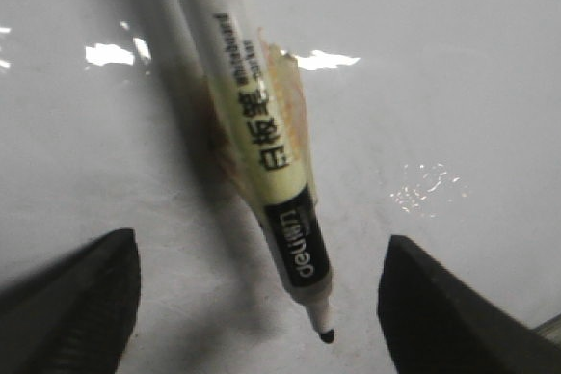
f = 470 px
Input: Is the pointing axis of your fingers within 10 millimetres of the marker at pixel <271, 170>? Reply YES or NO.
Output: NO
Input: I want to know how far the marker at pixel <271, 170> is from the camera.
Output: 109 millimetres
